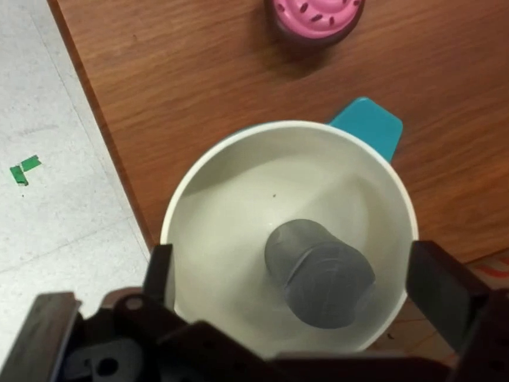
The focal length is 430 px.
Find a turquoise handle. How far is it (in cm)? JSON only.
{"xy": [369, 127], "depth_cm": 20.0}
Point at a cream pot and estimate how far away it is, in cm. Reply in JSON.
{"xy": [215, 235], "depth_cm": 25.6}
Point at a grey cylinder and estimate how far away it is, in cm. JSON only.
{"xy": [319, 275], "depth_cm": 20.0}
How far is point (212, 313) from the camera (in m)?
0.246
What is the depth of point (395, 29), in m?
0.248
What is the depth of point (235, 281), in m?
0.258
